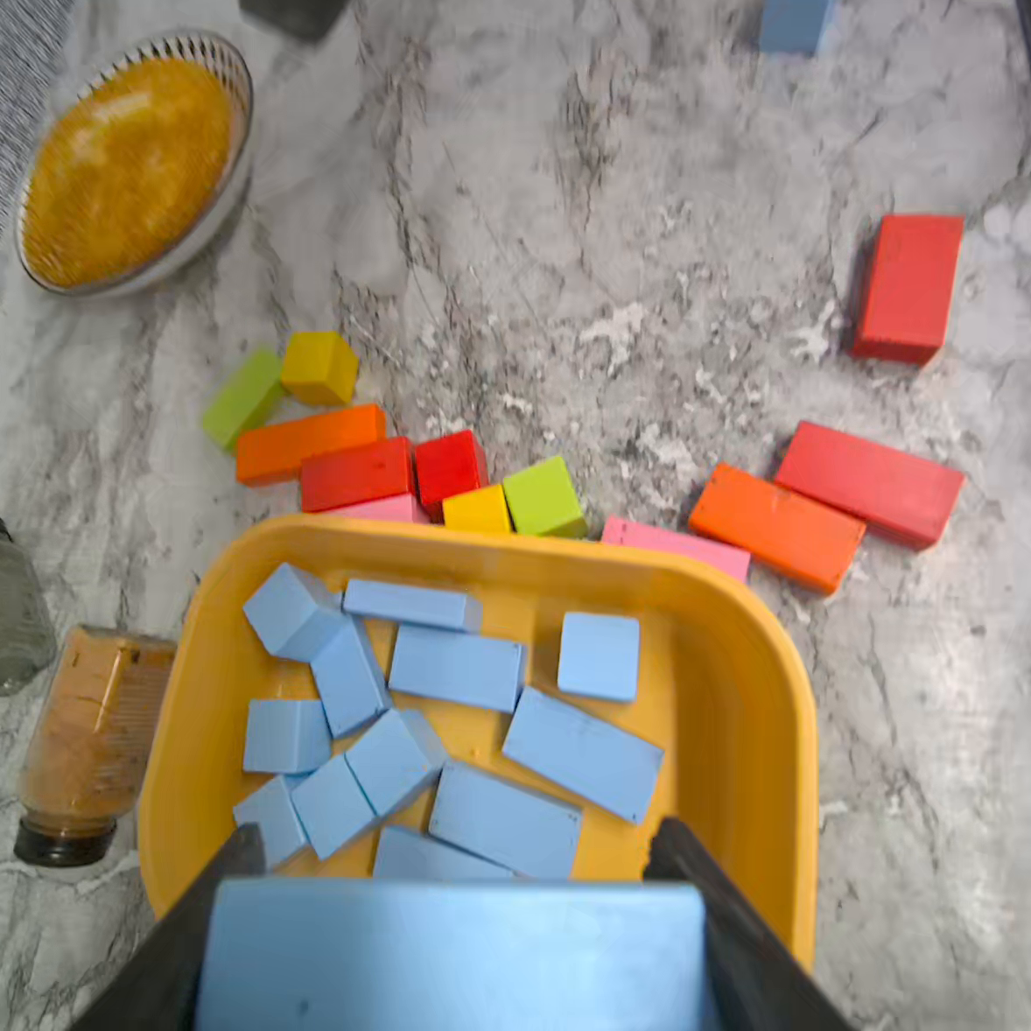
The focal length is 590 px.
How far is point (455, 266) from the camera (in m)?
0.338
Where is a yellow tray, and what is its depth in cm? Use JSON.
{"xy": [721, 704], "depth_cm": 23.1}
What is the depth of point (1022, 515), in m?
0.227
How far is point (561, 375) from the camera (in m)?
0.300
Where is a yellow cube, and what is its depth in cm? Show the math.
Position in the image: (319, 368)
Edges: (283, 362), (356, 373)
Apparent span = sqrt((356 - 283)^2 + (373 - 362)^2) = 74 px
Real span: about 3.9 cm
Depth = focal length * real span / apparent span = 590 * 3.9 / 74 = 31.1 cm
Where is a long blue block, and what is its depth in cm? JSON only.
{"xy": [587, 755], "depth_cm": 23.4}
